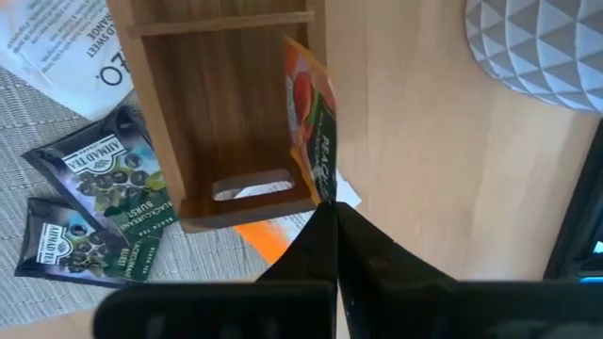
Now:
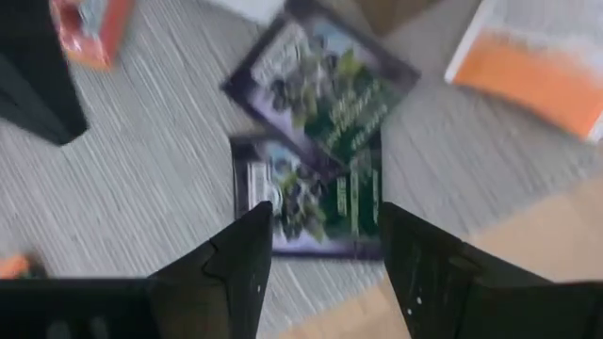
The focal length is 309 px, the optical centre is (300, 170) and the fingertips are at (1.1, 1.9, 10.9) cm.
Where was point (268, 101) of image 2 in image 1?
[75, 183]
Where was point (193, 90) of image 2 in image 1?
out of view
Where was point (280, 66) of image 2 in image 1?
[93, 163]
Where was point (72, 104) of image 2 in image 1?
out of view
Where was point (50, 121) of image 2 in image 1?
out of view
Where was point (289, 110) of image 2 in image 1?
[94, 197]
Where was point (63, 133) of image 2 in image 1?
out of view
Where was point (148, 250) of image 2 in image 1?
out of view
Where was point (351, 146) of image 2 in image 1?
[139, 233]
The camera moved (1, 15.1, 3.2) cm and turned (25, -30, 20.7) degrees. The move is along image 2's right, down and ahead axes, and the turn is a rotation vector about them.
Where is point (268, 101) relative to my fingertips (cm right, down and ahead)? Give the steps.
In image 1: (75, 183)
Lens distortion: small
With the camera's turn undone = (75, 183) rotated by (-25, 30, -20.7) degrees = (291, 364)
Shift in y = 364 - 101 = 263 px
Pixels from centre = 364 - 170 = 194 px
Depth = (focal length · move down - pixels from centre · move ahead) / shift = (309 · 15.1 - 194 · 3.2) / 263 = (4665.9 - 620.8) / 263 = 4045.1 / 263 = 15.4 cm
Right of the camera = (x - centre x) · depth / focal length = (268 - 300) · 15.4 / 309 = -1.6 cm
Down from the camera = (y - centre y) · depth / focal length = (101 - 170) · 15.4 / 309 = -3.4 cm
Offset = (right, down, depth) - fingertips = (-1.6, -3.4, 15.4) - (1.1, 1.9, 10.9) = (-2.7, -5.3, 4.5) cm
Between the fingers? no
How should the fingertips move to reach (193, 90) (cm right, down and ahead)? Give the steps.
In image 1: out of view, so can't triangulate
Depth ≈ 16.5 cm
Right of the camera = (x - centre x) · depth / focal length = (193 - 300) · 16.5 / 309 = -5.7 cm
Down from the camera = (y - centre y) · depth / focal length = (90 - 170) · 16.5 / 309 = -4.3 cm
Offset = (right, down, depth) - fingertips = (-5.7, -4.3, 16.5) - (1.1, 1.9, 10.9) = (-6.8, -6.2, 5.6) cm
Between the fingers? no
